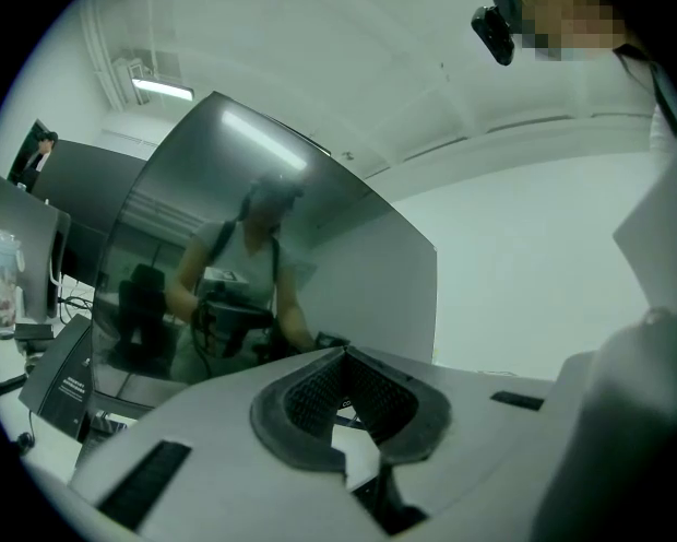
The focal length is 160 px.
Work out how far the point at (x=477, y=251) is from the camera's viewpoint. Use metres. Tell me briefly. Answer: From the lens, the point at (x=477, y=251) is about 1.23 m away.
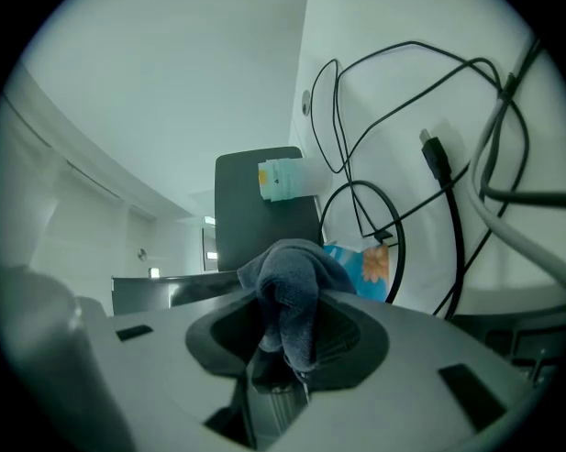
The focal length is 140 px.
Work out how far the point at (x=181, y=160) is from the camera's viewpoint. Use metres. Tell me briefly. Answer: From the lens, the point at (x=181, y=160) is about 1.23 m away.
